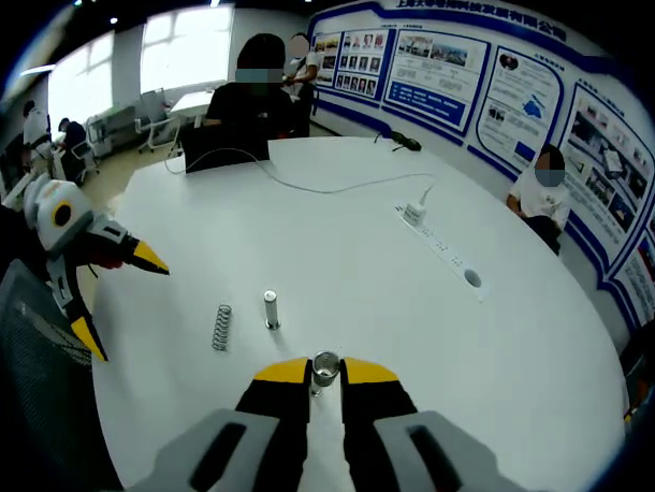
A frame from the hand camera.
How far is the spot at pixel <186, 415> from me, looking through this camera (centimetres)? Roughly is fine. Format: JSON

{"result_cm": 14}

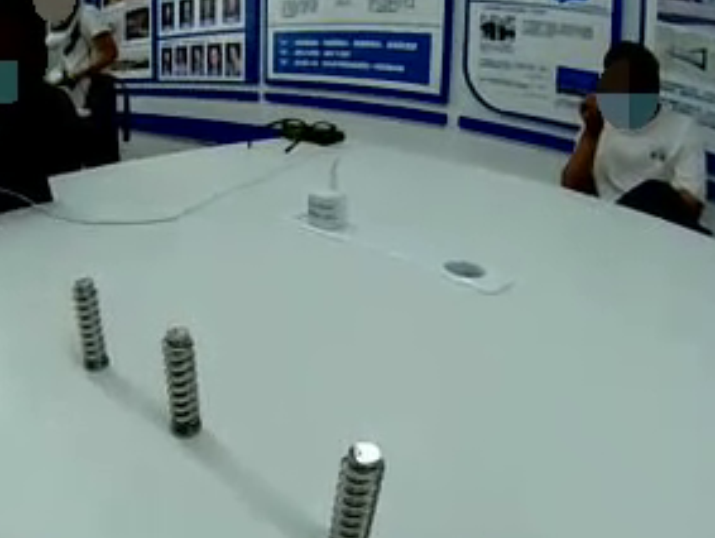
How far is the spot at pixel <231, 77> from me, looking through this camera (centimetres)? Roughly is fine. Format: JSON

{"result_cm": 308}

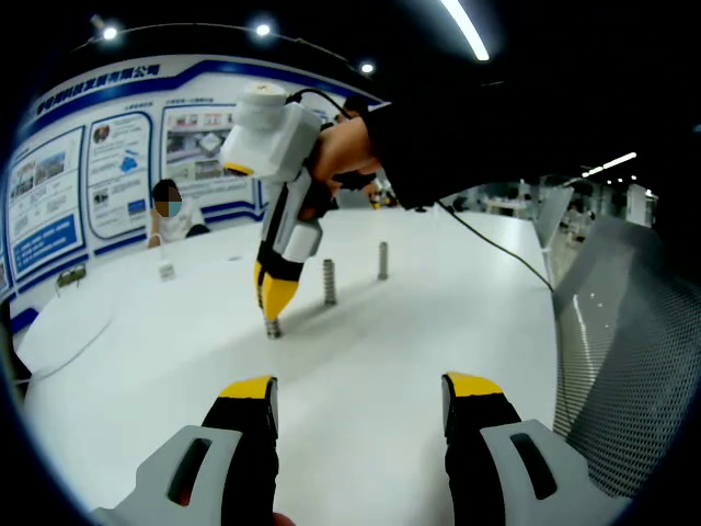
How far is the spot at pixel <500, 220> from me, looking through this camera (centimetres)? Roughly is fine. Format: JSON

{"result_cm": 107}

